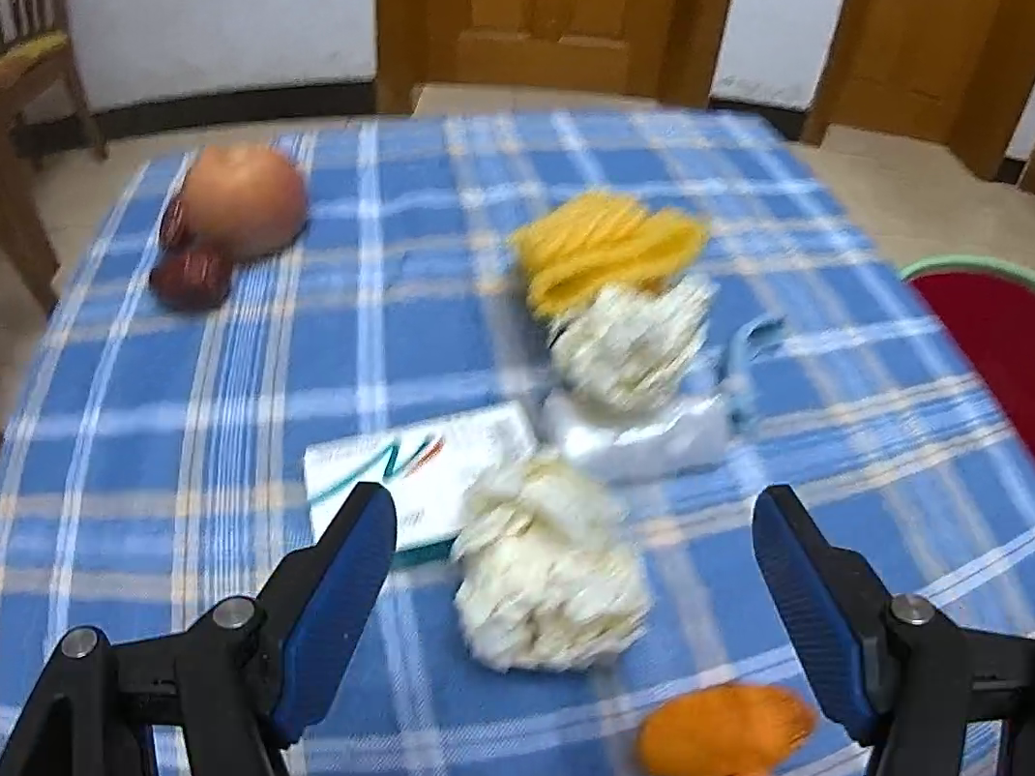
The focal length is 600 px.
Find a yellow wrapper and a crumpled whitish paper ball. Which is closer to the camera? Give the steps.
Yellow wrapper: at (608, 248), depth ≈ 24.8 cm
Crumpled whitish paper ball: at (550, 577), depth ≈ 16.2 cm
Comparison: 16.2 < 24.8
Closer: crumpled whitish paper ball
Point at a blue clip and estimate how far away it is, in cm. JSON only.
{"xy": [740, 355], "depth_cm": 27.5}
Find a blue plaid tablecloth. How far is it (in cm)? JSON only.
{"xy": [202, 567], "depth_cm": 18.5}
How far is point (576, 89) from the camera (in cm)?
184.2
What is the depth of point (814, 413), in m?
0.28
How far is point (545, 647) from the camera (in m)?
0.16
